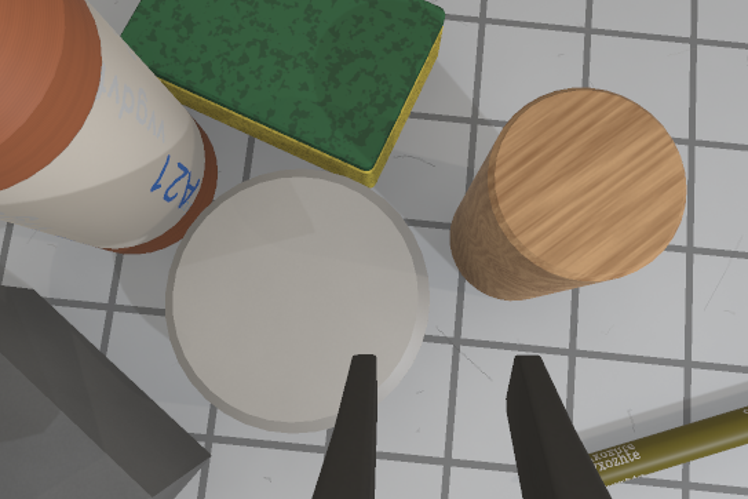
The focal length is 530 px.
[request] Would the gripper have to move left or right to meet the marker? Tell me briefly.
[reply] Looks like right.
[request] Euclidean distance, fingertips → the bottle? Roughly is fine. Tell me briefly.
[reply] Approximately 10cm.
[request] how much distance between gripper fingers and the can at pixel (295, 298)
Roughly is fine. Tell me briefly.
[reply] Something like 7cm.
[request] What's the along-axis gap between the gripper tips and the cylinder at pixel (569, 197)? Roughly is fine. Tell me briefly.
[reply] 4cm from the fingertips.
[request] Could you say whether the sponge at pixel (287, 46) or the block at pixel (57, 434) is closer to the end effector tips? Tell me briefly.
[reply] The block — that one's closer.
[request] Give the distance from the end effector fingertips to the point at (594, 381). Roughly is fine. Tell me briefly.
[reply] That's about 11cm.
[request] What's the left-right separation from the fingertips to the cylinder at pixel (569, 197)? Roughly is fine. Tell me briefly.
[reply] Roughly 3cm right for the cylinder at pixel (569, 197).
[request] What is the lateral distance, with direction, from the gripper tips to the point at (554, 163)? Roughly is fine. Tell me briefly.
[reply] Approximately 3cm right.
